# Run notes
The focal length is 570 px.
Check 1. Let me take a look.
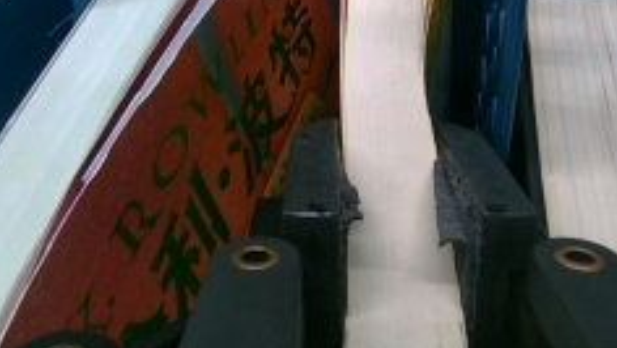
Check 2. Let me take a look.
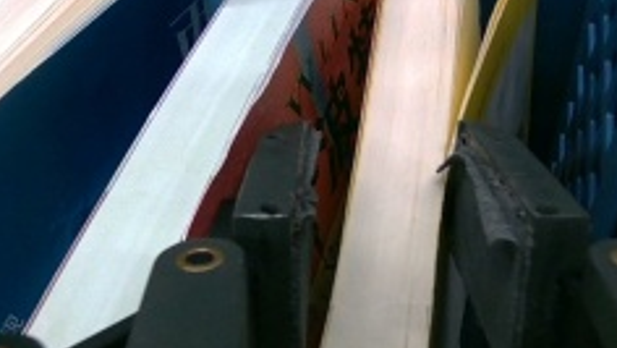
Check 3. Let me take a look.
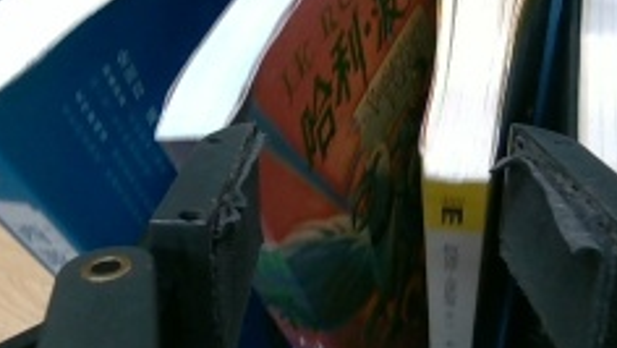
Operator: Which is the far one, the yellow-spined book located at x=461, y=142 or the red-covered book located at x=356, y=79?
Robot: The red-covered book.
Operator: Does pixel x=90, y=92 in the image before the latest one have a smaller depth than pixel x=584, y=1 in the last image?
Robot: Yes.
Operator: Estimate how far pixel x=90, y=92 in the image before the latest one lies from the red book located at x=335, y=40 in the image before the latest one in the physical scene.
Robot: About 0.056 m.
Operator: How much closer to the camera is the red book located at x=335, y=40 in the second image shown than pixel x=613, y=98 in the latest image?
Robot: 0.023 m.
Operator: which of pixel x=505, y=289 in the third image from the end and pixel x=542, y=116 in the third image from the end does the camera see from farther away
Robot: Pixel x=542, y=116 in the third image from the end.
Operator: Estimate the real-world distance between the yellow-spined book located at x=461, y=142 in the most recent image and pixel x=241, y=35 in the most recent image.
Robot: About 0.059 m.
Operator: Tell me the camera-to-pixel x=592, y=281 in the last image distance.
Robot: About 0.072 m.
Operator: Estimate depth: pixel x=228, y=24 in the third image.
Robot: About 0.144 m.
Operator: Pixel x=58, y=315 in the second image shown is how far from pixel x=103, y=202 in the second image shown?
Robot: About 0.018 m.
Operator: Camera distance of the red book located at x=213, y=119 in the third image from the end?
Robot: About 0.116 m.
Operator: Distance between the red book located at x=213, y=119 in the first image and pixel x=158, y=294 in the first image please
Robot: About 0.036 m.
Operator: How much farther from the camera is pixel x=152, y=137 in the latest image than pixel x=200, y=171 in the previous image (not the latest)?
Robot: 0.103 m.
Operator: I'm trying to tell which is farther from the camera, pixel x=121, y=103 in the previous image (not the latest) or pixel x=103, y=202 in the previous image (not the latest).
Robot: Pixel x=121, y=103 in the previous image (not the latest).
